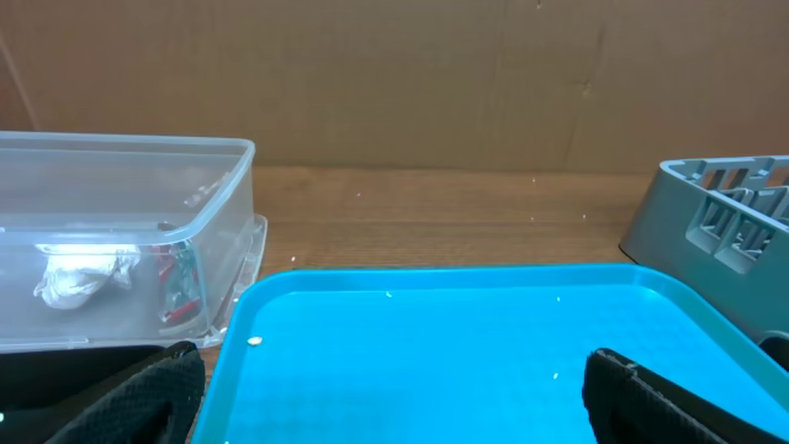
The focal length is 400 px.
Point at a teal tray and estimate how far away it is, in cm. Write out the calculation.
Position in the image: (432, 355)
Opposite edges: (218, 360), (759, 350)
Apparent span = sqrt((759 - 218)**2 + (360 - 350)**2) = 541 px
Real span ~ 40.9 cm
Distance = focal length * real span / apparent span = 400 * 40.9 / 541 = 30.2 cm
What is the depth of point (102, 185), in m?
0.41
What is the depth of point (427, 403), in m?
0.27
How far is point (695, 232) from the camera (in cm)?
37.5
